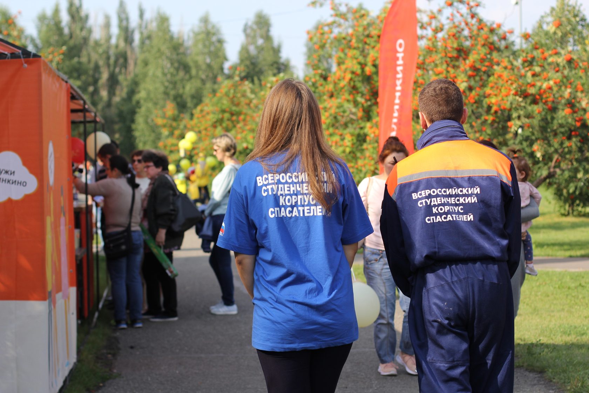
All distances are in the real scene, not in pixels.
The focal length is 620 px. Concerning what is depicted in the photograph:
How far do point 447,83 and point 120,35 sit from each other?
203ft

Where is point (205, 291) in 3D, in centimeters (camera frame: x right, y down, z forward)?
(-131, 140, 909)

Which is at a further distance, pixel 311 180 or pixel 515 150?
pixel 515 150

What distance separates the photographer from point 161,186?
6965 millimetres

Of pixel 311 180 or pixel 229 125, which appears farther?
pixel 229 125

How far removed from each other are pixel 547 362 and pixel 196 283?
19.4 ft

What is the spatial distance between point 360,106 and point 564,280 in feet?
17.4

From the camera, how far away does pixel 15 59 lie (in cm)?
401

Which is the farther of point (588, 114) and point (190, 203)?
point (588, 114)

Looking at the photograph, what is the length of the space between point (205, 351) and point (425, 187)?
3.90 meters

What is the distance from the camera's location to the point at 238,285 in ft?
31.1

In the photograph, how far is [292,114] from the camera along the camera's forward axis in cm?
253

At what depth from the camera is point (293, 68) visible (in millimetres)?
47000

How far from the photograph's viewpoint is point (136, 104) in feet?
164

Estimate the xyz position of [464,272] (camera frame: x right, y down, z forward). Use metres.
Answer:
(0.72, 0.32, 2.60)

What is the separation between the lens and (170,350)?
19.7 feet

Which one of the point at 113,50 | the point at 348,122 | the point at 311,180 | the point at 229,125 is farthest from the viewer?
the point at 113,50

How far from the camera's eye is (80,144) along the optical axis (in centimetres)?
851

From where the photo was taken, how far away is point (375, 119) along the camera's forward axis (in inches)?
477

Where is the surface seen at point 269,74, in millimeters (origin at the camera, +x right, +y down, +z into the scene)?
(-1820, -8947, 45312)

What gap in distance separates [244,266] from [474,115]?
32.0 ft

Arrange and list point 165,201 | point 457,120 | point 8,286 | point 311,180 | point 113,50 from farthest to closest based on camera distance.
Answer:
point 113,50, point 165,201, point 8,286, point 457,120, point 311,180

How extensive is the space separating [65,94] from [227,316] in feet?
11.4
